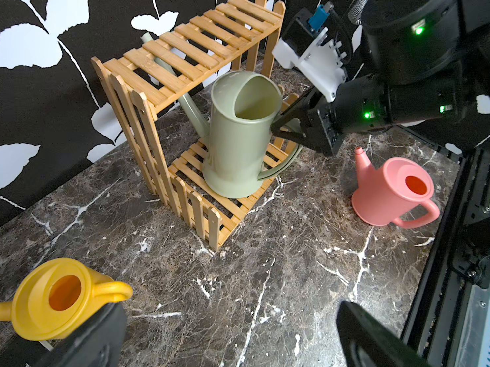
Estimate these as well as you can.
**Compared with the jaws, is the yellow watering can located at (x=56, y=300) on the left or the right?**
It's left for the yellow watering can located at (x=56, y=300).

**Compared with the jaws, is the pink watering can located at (x=391, y=193) on the left or the right?**
It's right for the pink watering can located at (x=391, y=193).

**Compared with the jaws, is the pale green watering can located at (x=237, y=149) on the left or the right?**
It's right for the pale green watering can located at (x=237, y=149).

**the depth at the pale green watering can located at (x=237, y=149)?**
Close to 14.4 in.

